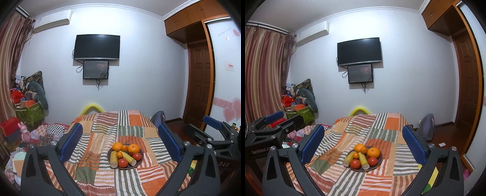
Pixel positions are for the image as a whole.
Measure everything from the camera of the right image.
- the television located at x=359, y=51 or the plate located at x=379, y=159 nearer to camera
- The plate, it seems.
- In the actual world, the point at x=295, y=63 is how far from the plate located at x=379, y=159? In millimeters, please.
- About 2392 millimeters, straight-line.
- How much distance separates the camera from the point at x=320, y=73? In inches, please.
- 63.2 inches from the camera.
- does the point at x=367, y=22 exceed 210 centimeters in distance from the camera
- Nope
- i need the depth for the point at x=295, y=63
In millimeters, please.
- It's 1657 millimeters away.
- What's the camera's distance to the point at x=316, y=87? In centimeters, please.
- About 167.2 centimeters.
